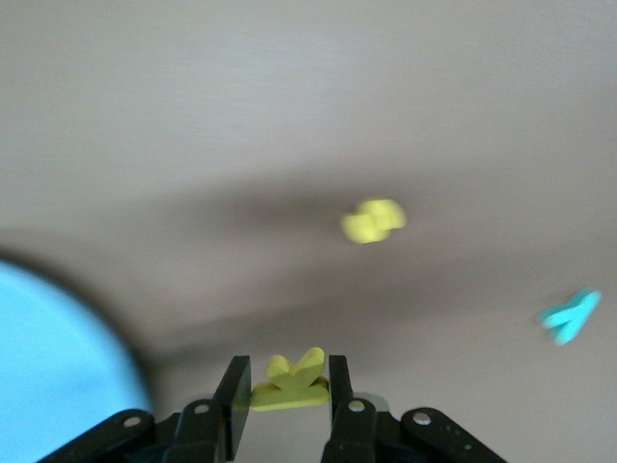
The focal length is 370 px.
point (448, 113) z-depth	194 millimetres
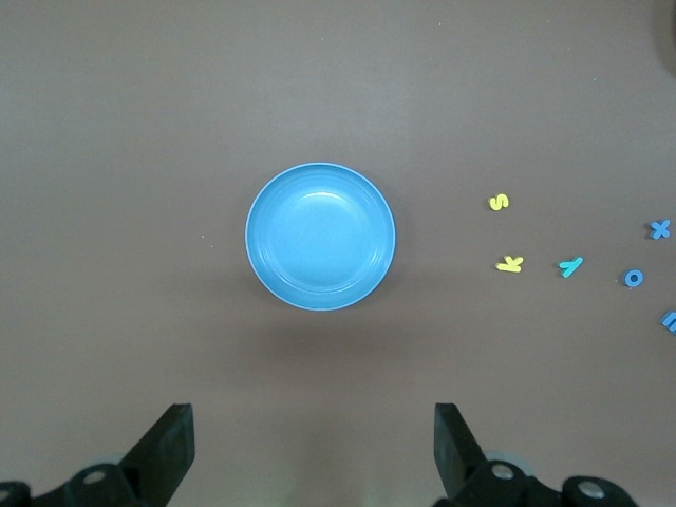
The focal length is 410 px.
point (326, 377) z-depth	599 millimetres
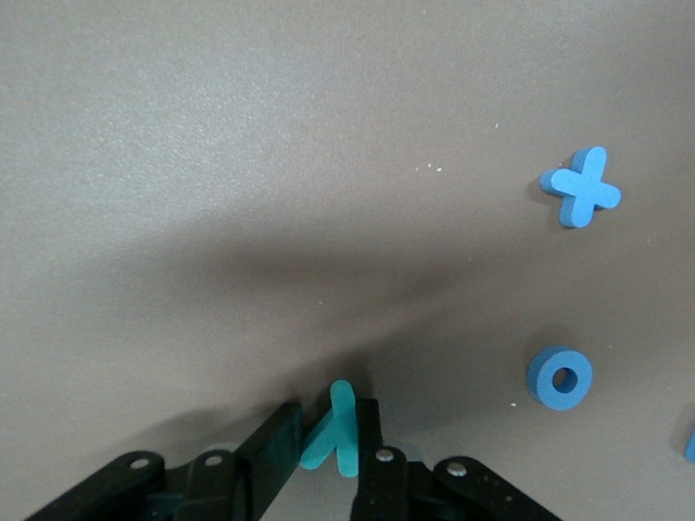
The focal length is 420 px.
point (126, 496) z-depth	99 millimetres
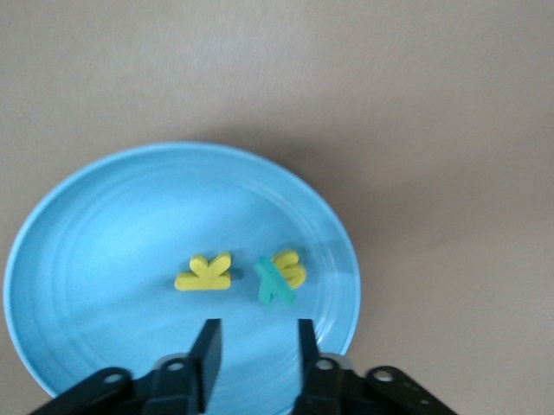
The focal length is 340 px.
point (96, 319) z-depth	200 millimetres
